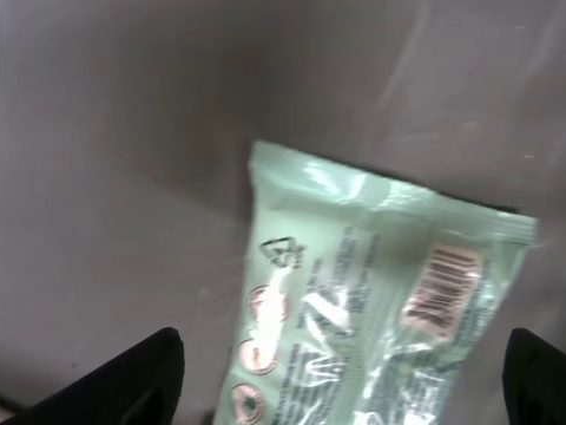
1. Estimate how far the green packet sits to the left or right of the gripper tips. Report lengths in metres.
Right 0.016 meters
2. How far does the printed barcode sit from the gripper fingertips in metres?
0.048 meters
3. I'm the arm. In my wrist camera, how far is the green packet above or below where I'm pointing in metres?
Up 0.003 meters
